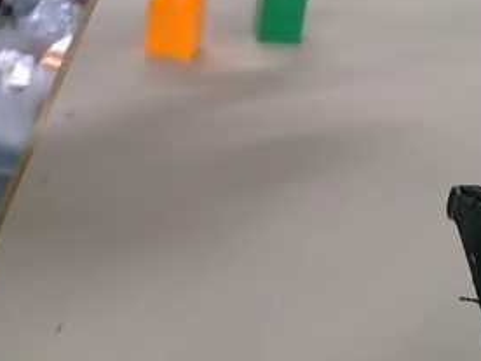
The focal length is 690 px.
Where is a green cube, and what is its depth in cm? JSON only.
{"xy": [283, 6], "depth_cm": 48.2}
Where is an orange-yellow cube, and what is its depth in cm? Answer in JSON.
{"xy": [175, 21], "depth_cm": 43.9}
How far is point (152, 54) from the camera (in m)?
0.452
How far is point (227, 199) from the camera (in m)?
0.316
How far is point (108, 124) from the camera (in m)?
0.368
